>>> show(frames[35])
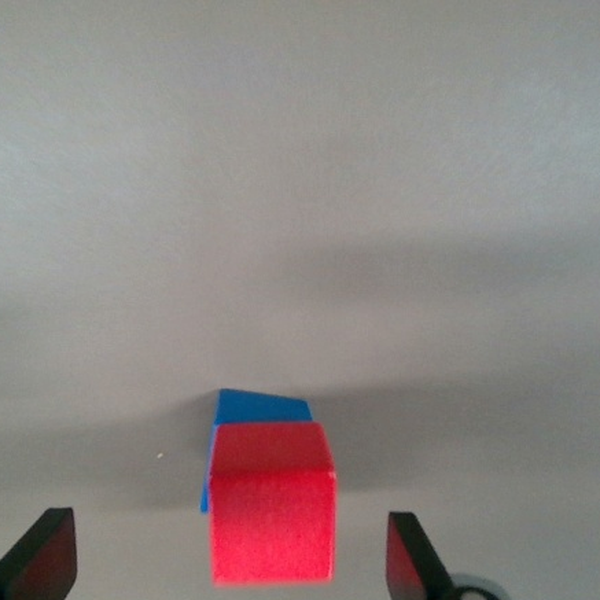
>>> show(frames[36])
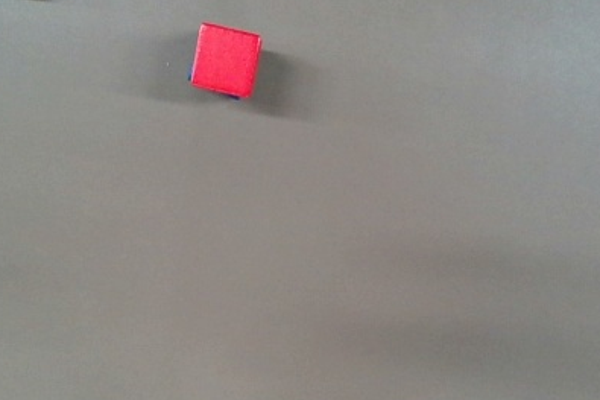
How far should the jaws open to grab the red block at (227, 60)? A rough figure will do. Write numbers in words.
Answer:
Five centimetres.
